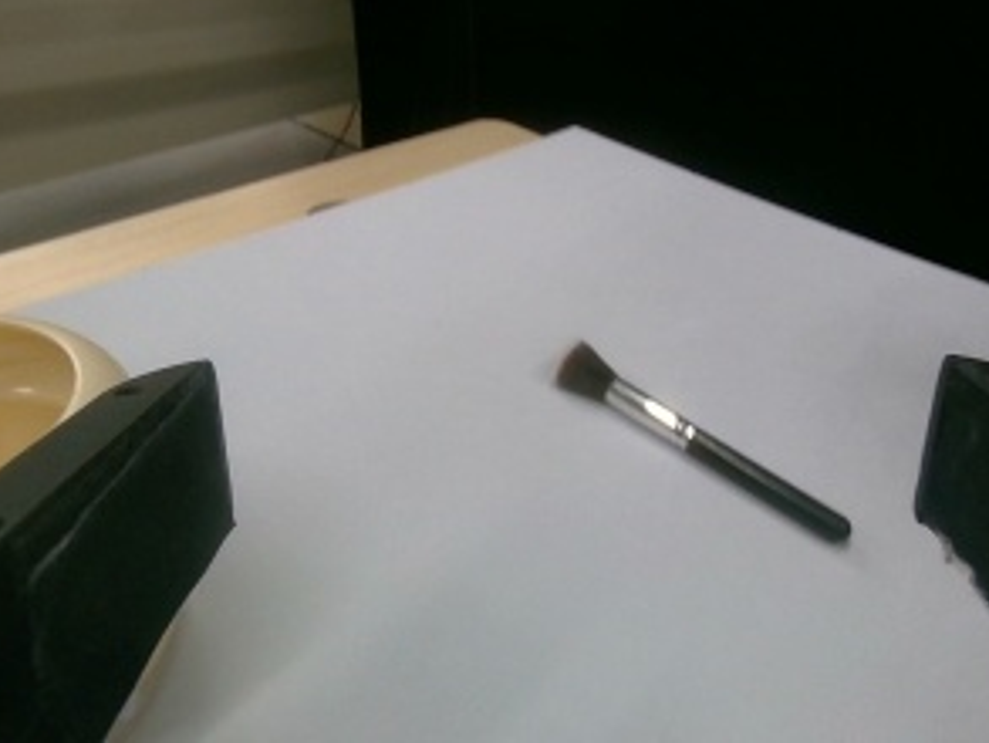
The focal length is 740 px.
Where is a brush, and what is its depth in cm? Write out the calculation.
Position in the image: (585, 379)
Endpoints: (565, 359), (836, 542)
Span in the image = sqrt((836 - 565)**2 + (542 - 359)**2) = 327 px
True span ~ 14.1 cm
Distance = focal length * true span / span in the image = 740 * 14.1 / 327 = 31.9 cm
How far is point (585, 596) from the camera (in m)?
0.266
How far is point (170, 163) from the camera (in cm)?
177.0
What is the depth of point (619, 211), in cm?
53.2
